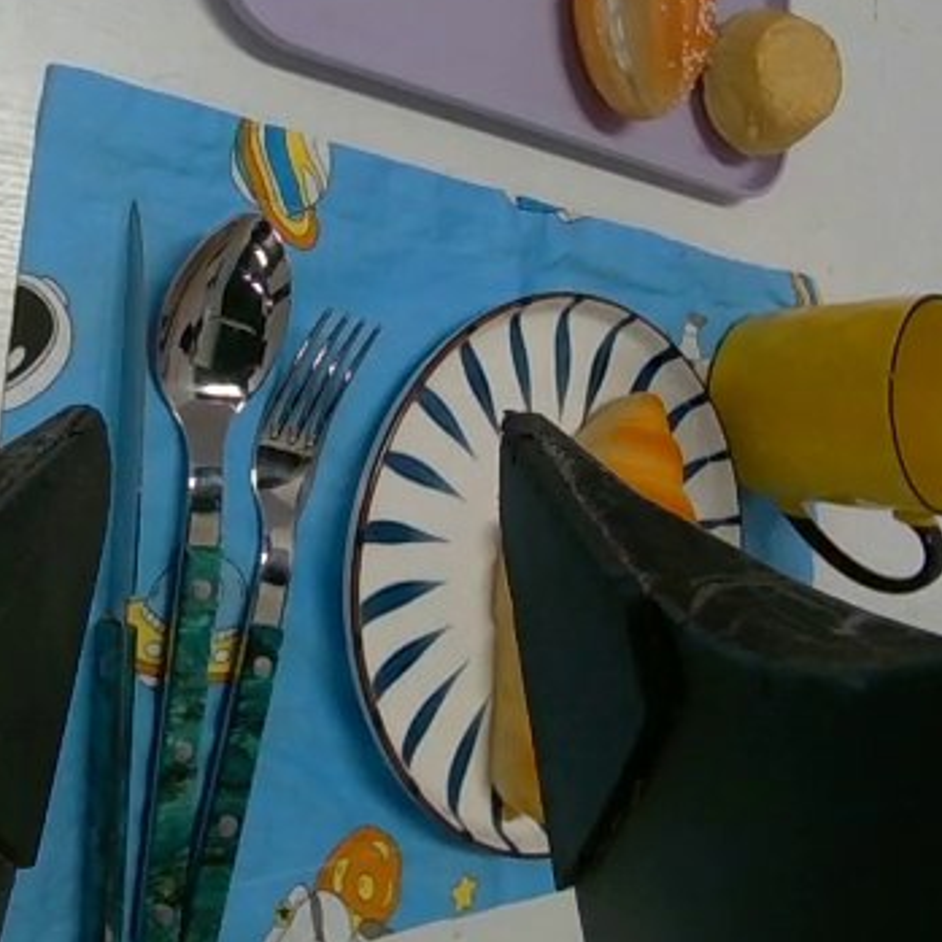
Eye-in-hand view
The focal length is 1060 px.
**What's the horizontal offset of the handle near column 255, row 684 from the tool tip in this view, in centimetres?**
The sideways correction needed to align the end effector with the handle near column 255, row 684 is 2 centimetres left.

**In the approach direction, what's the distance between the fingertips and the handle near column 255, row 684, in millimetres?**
Counting only the direction the gripper points, the handle near column 255, row 684 is ahead of the jaw tips by 34 millimetres.

